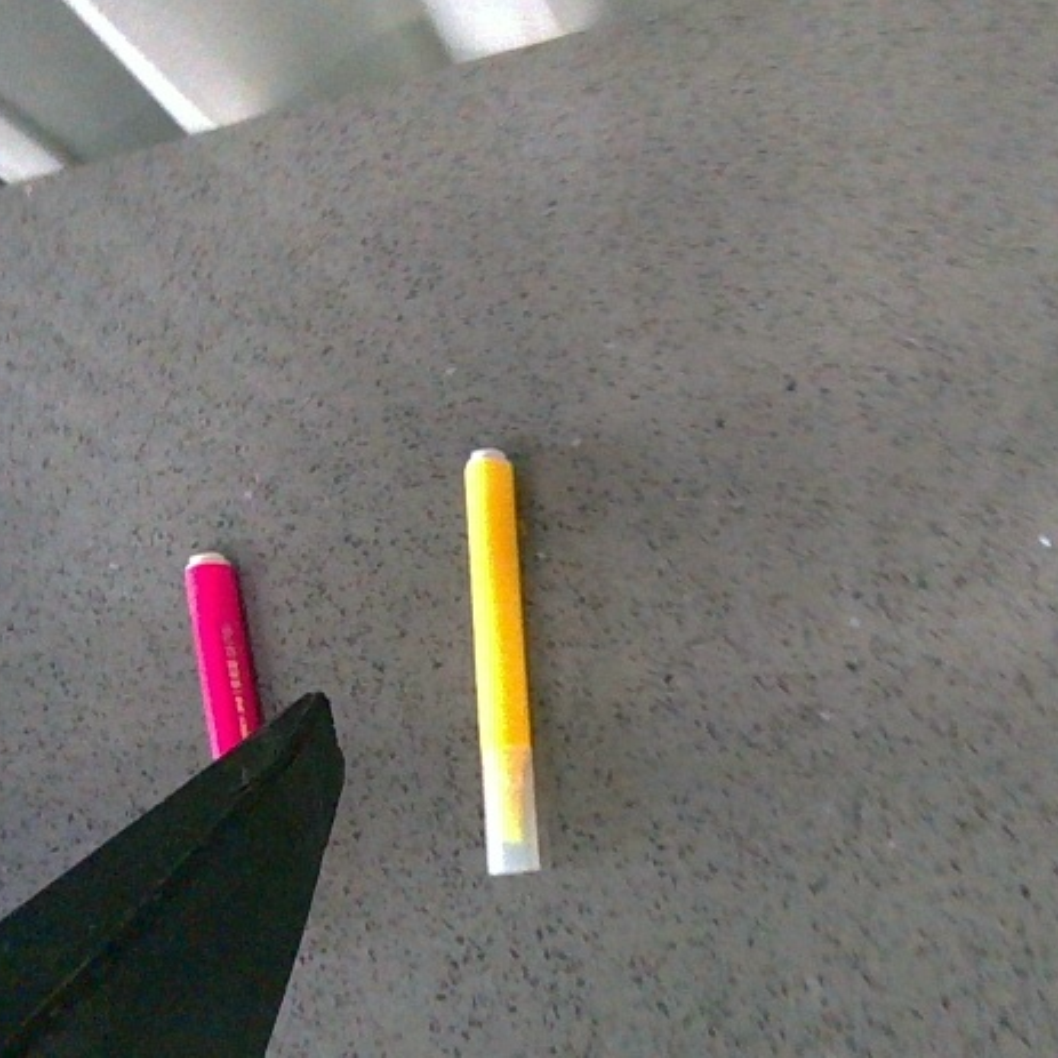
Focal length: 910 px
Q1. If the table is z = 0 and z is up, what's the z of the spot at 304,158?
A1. The spot at 304,158 is 0.0 cm above the table.

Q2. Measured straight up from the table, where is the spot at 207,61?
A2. The spot at 207,61 is 2.7 cm above the table.

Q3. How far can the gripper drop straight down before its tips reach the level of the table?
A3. The fingertips are 17.4 cm off the table.

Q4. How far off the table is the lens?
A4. The lens's height over the table is 27.5 cm.

